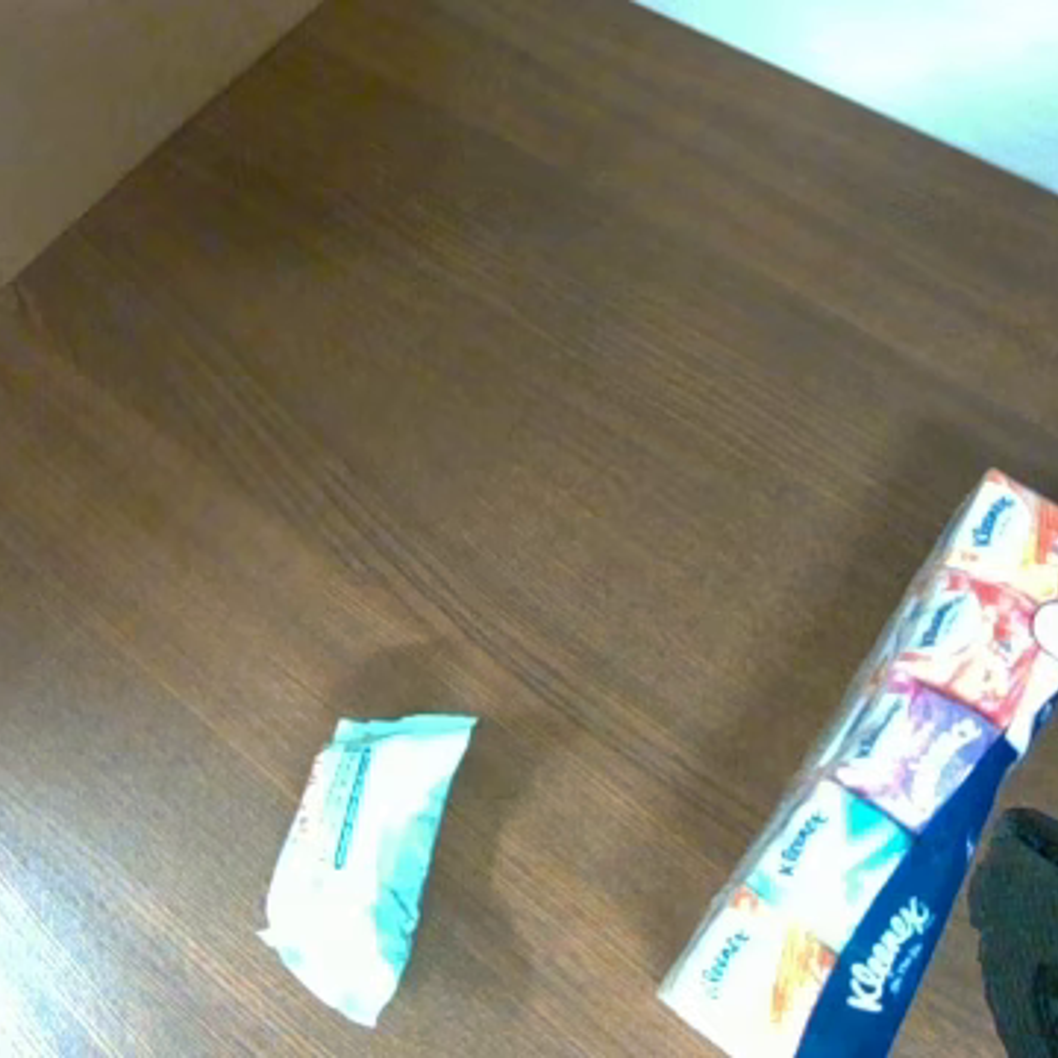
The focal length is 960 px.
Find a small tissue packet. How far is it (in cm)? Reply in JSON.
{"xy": [362, 868], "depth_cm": 38.6}
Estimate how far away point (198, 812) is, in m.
0.444
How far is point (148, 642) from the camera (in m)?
0.480
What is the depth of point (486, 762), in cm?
44.3
